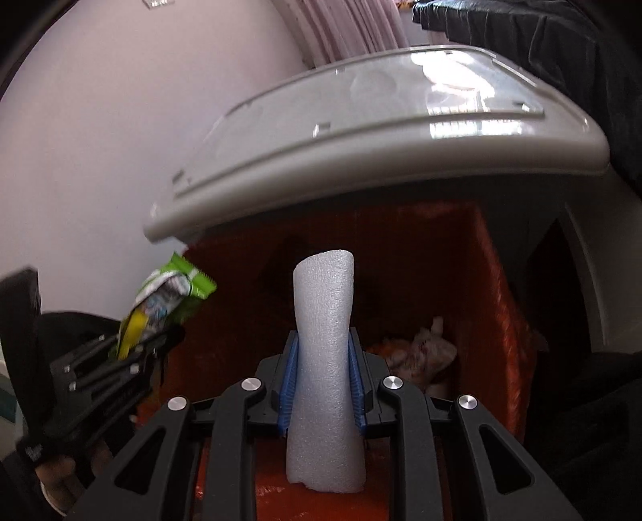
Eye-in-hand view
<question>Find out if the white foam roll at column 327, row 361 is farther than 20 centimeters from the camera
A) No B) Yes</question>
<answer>A</answer>
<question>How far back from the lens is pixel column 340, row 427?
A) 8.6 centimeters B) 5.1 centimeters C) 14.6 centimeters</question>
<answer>A</answer>
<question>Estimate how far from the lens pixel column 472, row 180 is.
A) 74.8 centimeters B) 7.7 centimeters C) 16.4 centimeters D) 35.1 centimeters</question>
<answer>C</answer>
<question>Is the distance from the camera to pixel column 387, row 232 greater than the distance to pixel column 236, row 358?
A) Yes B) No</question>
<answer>B</answer>
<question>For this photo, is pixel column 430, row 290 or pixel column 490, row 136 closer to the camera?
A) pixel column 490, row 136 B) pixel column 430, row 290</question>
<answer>A</answer>
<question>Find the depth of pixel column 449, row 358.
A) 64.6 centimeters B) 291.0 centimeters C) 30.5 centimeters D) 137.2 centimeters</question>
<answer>C</answer>
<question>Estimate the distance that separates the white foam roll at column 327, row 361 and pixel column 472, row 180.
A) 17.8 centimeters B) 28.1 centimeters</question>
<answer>A</answer>
